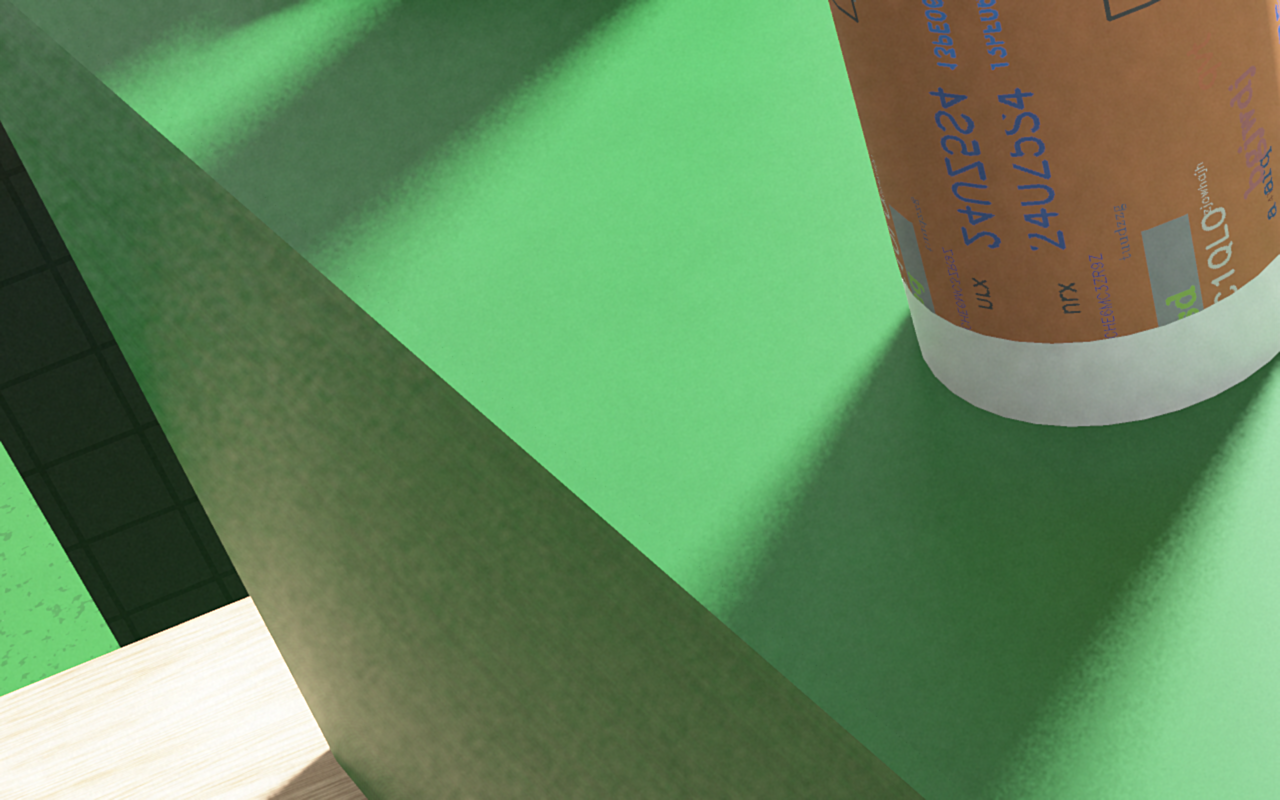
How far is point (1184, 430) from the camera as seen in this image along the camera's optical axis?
32.3 cm

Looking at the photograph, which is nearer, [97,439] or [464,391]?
[464,391]

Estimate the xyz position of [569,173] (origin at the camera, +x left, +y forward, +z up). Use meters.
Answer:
(0.012, 0.418, 0.040)

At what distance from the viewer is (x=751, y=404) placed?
354 millimetres

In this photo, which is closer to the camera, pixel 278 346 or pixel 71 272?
pixel 278 346

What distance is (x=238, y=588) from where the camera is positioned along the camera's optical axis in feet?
4.411

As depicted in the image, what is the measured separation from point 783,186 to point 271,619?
406 mm

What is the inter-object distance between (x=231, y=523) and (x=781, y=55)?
1.106 feet

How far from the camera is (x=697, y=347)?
0.368 m

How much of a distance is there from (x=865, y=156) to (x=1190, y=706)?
5.41 inches

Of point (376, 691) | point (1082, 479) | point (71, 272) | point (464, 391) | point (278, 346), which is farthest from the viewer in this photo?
point (71, 272)

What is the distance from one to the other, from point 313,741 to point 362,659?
0.213m

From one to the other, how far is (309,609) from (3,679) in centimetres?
131.3

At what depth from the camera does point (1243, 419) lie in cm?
32.2

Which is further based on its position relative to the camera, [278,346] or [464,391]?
[278,346]

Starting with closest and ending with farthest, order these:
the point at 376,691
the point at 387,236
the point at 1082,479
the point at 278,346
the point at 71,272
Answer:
the point at 1082,479 → the point at 387,236 → the point at 278,346 → the point at 376,691 → the point at 71,272

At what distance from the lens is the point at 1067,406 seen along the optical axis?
1.076 ft

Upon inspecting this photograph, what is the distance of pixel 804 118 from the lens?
0.410 meters

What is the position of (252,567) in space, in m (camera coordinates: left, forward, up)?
(0.119, 0.730, -0.051)

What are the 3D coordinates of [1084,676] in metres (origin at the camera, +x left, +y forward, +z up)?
(-0.055, 0.294, -0.034)

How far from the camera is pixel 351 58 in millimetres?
474

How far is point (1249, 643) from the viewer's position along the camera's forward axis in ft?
0.954

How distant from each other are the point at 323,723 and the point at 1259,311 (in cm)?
52.4
